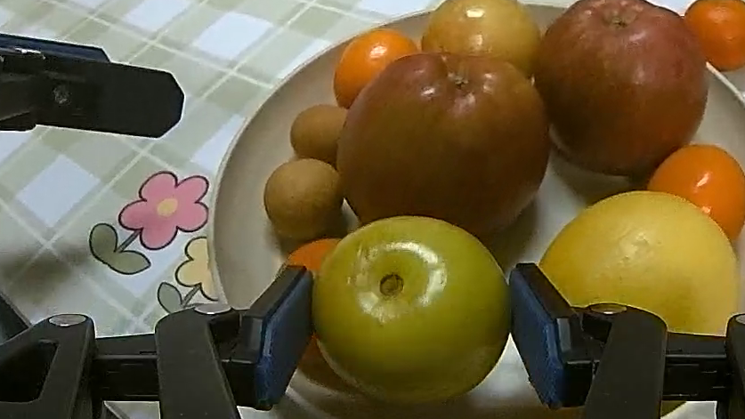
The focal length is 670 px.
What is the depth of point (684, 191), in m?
0.194
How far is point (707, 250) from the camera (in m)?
0.155
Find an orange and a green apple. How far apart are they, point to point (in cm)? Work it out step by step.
Orange: pixel (701, 173), depth ≈ 19.5 cm
Green apple: pixel (409, 294), depth ≈ 12.8 cm
Offset in the image plane ≈ 9.3 cm
Depth offset = 19.5 - 12.8 = 6.7 cm
Distance = √(offset in the image plane² + depth offset²) = √(9.3² + 6.7²) = 11.5 cm
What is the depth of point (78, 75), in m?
0.196
